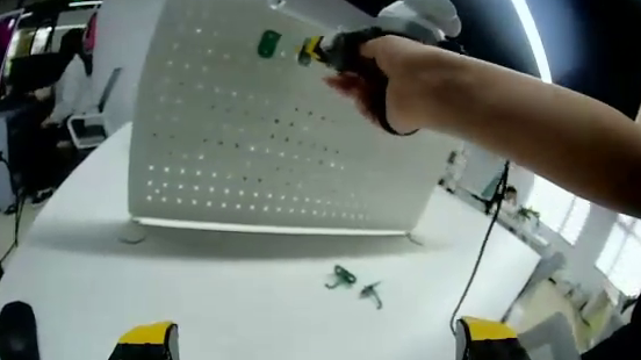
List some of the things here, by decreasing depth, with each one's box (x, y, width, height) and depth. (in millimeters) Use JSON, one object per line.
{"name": "green plastic hook", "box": [325, 265, 31, 24], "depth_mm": 404}
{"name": "green plastic hook", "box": [360, 281, 22, 29], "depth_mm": 394}
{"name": "green plastic hook", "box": [258, 29, 23, 29], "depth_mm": 296}

